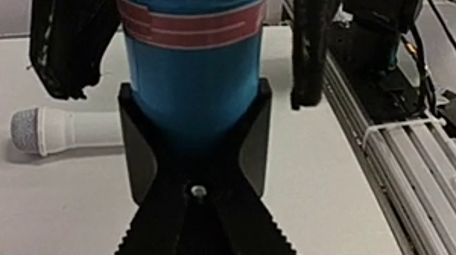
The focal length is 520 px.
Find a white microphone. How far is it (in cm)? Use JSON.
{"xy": [44, 131], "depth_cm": 47.3}
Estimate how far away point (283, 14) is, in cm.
77.7
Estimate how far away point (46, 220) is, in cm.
43.1
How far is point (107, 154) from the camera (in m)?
0.504
